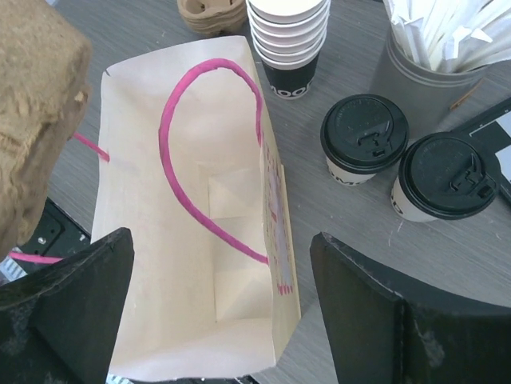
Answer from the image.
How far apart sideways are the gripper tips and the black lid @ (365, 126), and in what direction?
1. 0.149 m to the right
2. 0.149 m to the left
1. 0.149 m to the right

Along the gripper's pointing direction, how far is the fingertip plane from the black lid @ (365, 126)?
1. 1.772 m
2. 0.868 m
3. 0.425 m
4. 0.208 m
4. 0.208 m

